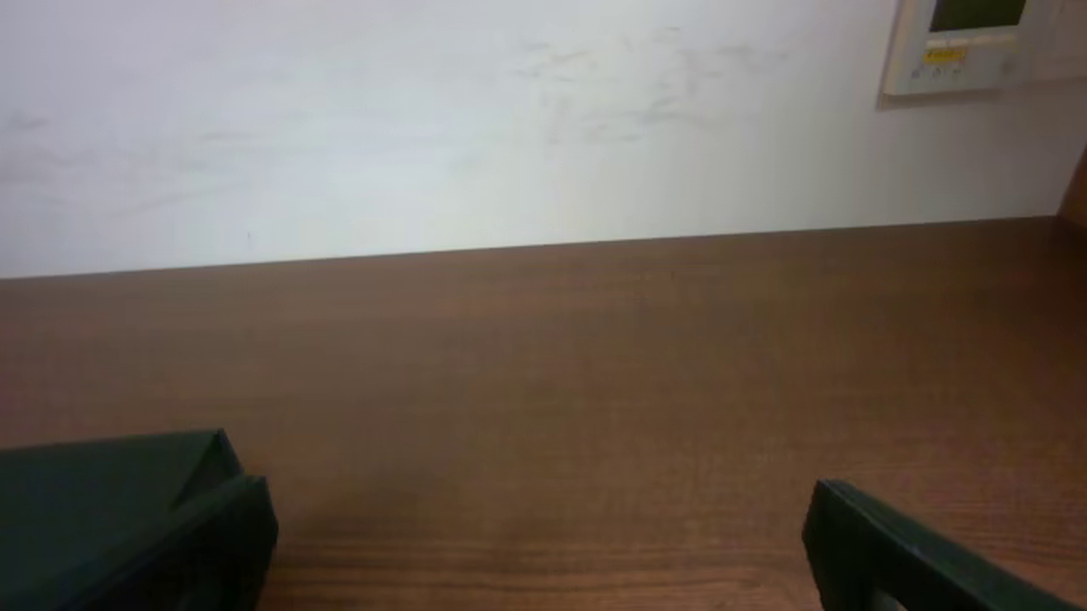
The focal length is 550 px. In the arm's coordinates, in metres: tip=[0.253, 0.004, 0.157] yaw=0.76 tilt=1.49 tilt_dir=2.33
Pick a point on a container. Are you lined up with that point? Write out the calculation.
Container: pixel (102, 484)
Spot straight below the gripper: below the image
Gap right in the image ≈ -0.193 m
Gap up in the image ≈ 0.099 m
Image right, in the arm's axes = (cos(yaw), sin(yaw)) = (cos(0.76), sin(0.76)) = (0.725, 0.689)
Image up, in the arm's axes = (-sin(yaw), cos(yaw)) = (-0.689, 0.725)
Move = gap right · image right + gap up · image up = -0.193 · (0.725, 0.689) + 0.099 · (-0.689, 0.725) = (-0.208, -0.061) m
New position = tip + move = (0.253, 0.004) + (-0.208, -0.061) = (0.045, -0.057) m
Distance to move = √((-0.208)² + (-0.061)²) = 0.217 m
Lined up (within 0.02 m)? 0.217 ≥ 0.02, so no
